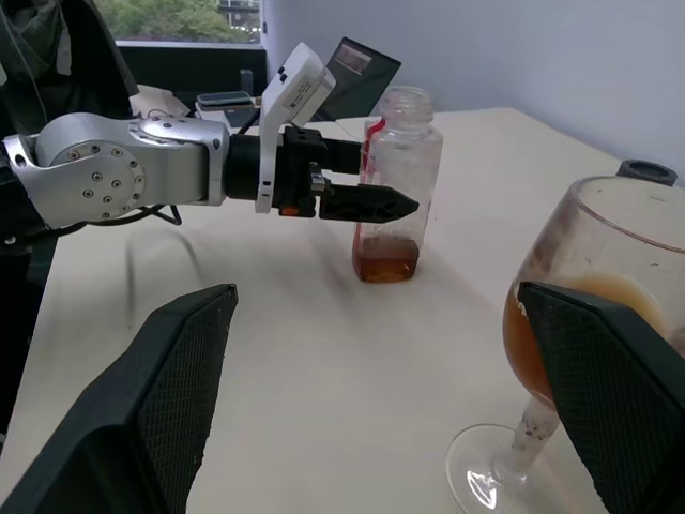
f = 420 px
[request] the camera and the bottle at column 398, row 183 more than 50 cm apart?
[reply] no
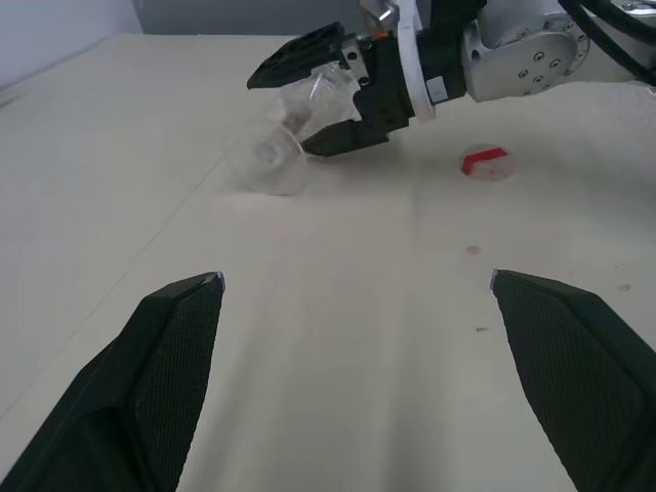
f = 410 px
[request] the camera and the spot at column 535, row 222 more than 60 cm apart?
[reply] no
